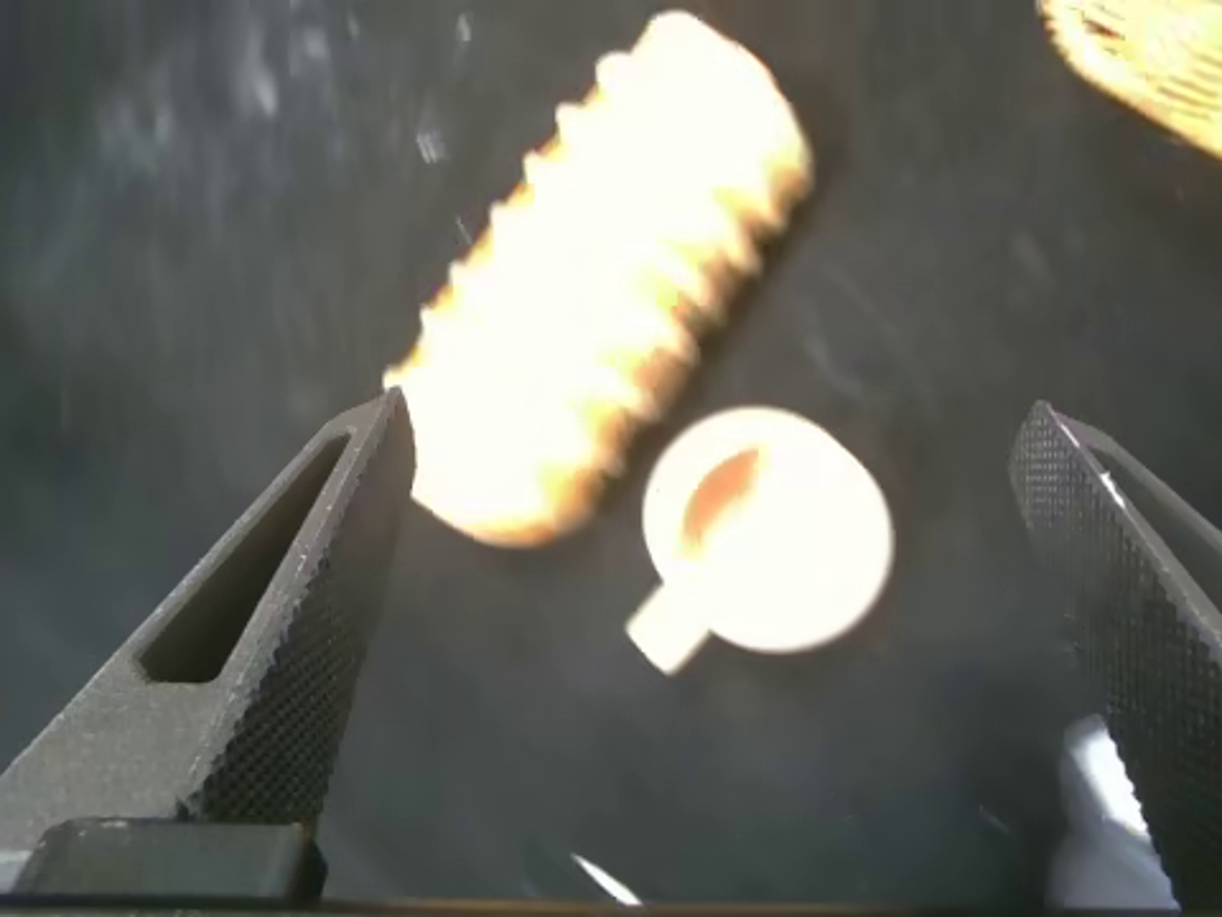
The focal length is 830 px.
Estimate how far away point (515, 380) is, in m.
0.221
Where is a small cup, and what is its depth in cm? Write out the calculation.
Pixel: (765, 533)
Edge pixels: (732, 411), (773, 652)
Apparent span = √((773 − 732)² + (652 − 411)²) = 244 px
Real span ≈ 6.1 cm
Distance = focal length × real span ÷ apparent span = 830 × 6.1 ÷ 244 = 20.8 cm
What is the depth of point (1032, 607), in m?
0.230
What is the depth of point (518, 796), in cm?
25.7
